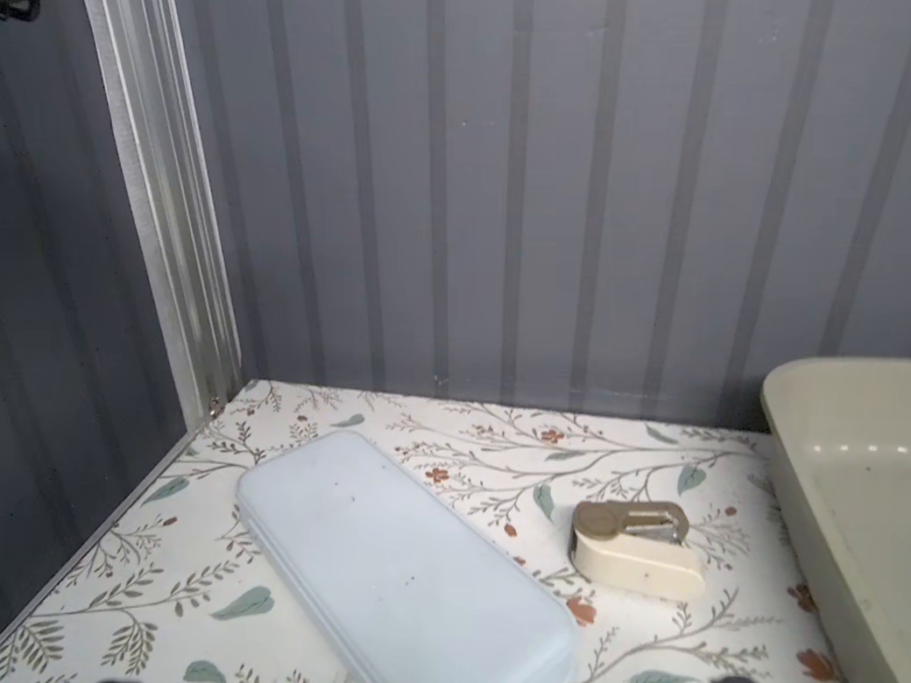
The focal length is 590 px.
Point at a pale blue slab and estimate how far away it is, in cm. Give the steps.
Position in the image: (394, 586)
Opposite edges: (330, 644), (483, 534)
Apparent span = √((483 − 330)² + (644 − 534)²) = 188 px
True span ≈ 9.0 cm
Distance from the camera = focal length × true span / apparent span = 590 × 9.0 / 188 = 28.2 cm
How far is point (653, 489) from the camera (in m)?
0.381
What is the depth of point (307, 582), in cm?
29.0
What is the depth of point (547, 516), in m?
0.363
